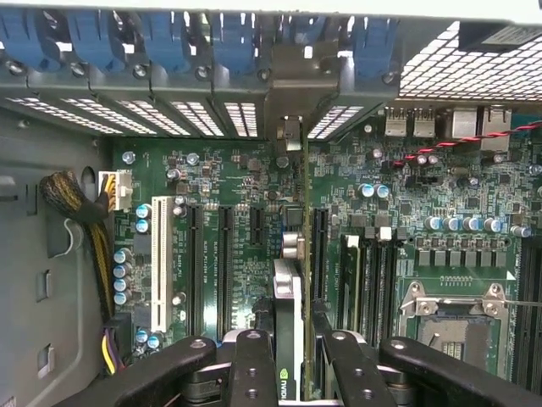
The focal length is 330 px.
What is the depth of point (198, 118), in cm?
15.5
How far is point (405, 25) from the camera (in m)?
0.102
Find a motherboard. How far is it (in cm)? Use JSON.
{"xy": [417, 235], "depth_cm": 22.5}
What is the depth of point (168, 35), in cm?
9.4
